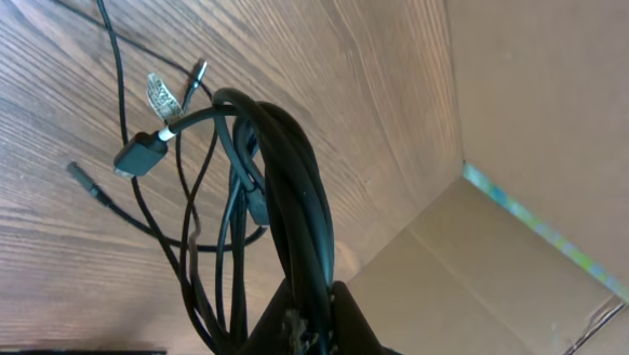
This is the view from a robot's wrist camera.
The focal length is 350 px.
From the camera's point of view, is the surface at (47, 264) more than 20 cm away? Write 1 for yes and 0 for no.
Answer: 1
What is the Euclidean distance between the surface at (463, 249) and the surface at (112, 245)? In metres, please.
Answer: Somewhere around 0.80 m.
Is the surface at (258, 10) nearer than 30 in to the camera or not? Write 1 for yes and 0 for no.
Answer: 1
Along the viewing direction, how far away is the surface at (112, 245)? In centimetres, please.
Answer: The camera is 44 cm from the surface at (112, 245).
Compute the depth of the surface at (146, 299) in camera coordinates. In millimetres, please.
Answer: Approximately 537 mm.
